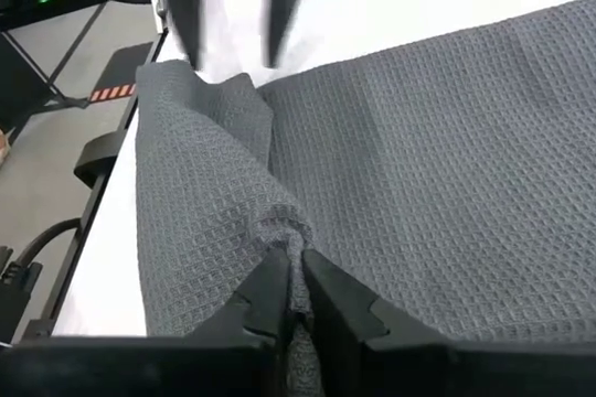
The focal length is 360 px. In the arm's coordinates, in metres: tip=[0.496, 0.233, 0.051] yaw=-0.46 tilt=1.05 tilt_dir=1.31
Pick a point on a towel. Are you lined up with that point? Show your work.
Towel: at (288, 229)
Where the gripper would land if lowered vertically: (323, 311)
Offset right in the image: about -0.001 m
Offset up in the image: about 0.009 m
Image right, in the arm's axes = (cos(yaw), sin(yaw)) = (cos(-0.46), sin(-0.46)) = (0.896, -0.444)
Image up, in the arm's axes = (-sin(yaw), cos(yaw)) = (0.444, 0.896)
Move = offset right * image right + offset up * image up = -0.001 * (0.896, -0.444) + 0.009 * (0.444, 0.896) = (0.003, 0.009) m
New position = tip + move = (0.496, 0.233) + (0.003, 0.009) = (0.499, 0.242) m
Distance to move = sqrt(0.003^2 + 0.009^2) = 0.009 m
Lined up (within 0.02 m)? 0.009 < 0.02, so yes
